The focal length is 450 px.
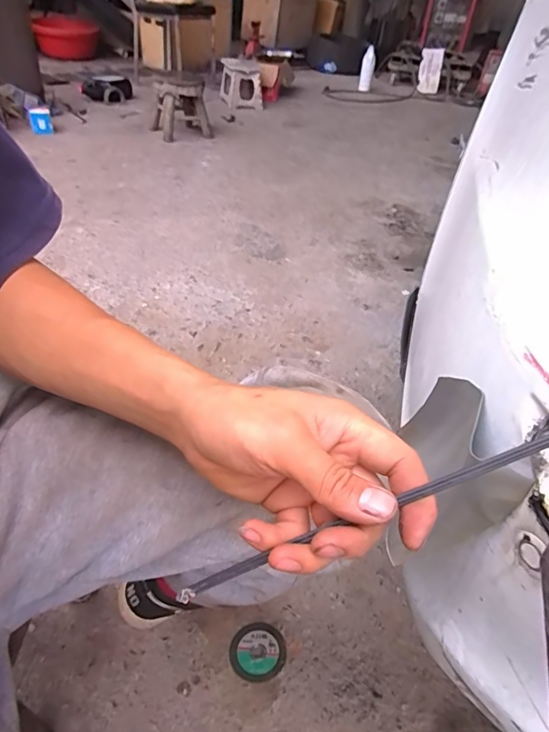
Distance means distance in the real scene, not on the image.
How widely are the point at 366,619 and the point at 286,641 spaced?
13.8 centimetres

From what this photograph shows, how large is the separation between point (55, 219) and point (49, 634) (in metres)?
0.609

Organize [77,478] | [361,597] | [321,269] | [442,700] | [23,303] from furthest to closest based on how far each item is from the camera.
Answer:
[321,269], [361,597], [442,700], [77,478], [23,303]

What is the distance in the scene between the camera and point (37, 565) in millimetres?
325

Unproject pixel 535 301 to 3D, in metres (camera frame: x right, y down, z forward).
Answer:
(0.147, -0.034, 0.265)

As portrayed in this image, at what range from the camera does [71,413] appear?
1.124 ft

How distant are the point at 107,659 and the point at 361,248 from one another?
5.084 ft

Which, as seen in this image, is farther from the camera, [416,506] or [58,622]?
[58,622]

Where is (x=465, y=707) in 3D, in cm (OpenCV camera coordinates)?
(27.8, 50.0, 60.7)

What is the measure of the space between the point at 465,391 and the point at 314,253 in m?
1.443

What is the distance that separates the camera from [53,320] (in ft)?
0.966

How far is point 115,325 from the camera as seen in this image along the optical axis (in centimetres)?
28.7

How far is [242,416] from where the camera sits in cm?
22.2

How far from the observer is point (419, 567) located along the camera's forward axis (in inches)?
15.12

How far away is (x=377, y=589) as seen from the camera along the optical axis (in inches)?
28.96

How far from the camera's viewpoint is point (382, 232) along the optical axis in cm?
192.4

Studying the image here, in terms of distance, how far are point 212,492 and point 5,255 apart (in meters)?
0.213

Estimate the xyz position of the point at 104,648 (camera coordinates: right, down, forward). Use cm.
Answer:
(-25.6, 42.5, 62.2)

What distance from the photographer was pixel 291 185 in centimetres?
231.5

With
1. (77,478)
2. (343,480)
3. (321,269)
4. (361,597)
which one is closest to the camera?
(343,480)

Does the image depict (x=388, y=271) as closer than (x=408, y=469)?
No

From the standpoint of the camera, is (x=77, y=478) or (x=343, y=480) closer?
(x=343, y=480)

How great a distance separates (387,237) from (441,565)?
1.674m
